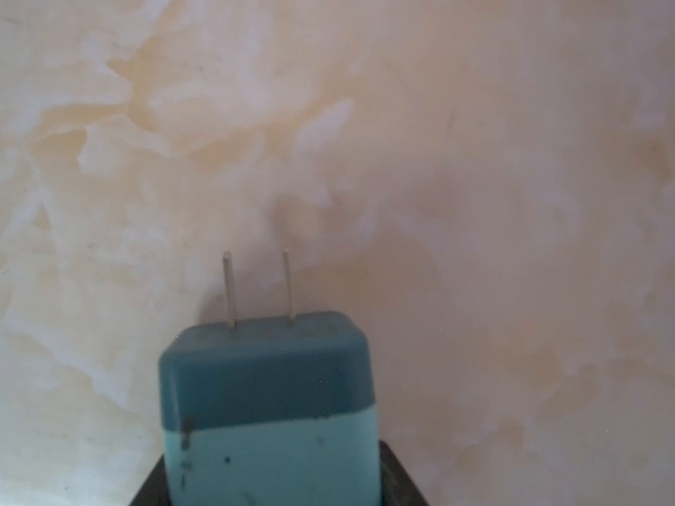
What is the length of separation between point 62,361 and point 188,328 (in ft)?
0.113

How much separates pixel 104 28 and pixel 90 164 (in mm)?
32

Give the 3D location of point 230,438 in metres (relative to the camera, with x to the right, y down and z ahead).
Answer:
(-0.020, 0.031, 0.070)

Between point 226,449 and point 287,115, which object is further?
point 287,115

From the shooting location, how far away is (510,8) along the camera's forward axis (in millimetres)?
106

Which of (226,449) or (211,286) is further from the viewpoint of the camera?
(211,286)

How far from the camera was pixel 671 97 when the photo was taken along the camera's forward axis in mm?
113

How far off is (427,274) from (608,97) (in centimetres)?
6.3

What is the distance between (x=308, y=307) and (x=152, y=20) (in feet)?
0.259

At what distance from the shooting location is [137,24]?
91 millimetres

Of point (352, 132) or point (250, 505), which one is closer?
point (250, 505)

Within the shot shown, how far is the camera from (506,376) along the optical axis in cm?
10.8

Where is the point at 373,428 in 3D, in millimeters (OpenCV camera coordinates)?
(6, 30, 76)

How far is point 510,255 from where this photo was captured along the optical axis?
10.7 cm

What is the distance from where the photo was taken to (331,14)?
9.9 cm

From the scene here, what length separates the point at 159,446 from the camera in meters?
0.094

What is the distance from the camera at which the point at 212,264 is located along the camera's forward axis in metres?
0.095
